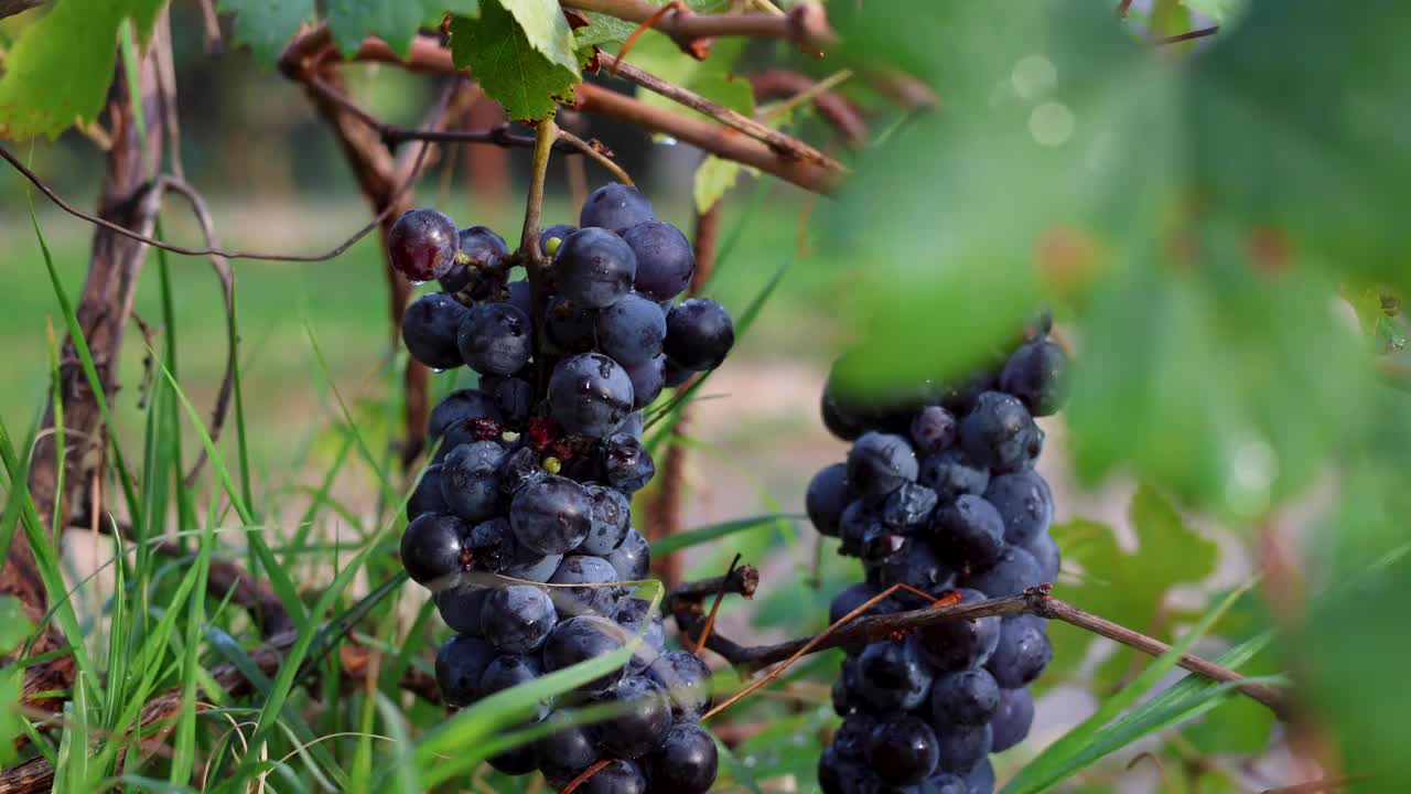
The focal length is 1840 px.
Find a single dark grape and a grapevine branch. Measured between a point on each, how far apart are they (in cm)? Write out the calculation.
Single dark grape: pixel (584, 647), depth ≈ 42.1 cm
Grapevine branch: pixel (963, 611), depth ≈ 45.1 cm
Offset in the image plane ≈ 9.1 cm
Depth offset = 45.1 - 42.1 = 3.0 cm
Distance = √(offset in the image plane² + depth offset²) = √(9.1² + 3.0²) = 9.6 cm
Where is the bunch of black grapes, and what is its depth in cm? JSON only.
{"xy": [558, 476], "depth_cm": 42.5}
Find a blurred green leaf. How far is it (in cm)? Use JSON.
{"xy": [1127, 579], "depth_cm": 63.2}
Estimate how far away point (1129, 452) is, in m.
0.31
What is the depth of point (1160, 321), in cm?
31.4
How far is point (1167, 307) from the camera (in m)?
0.31
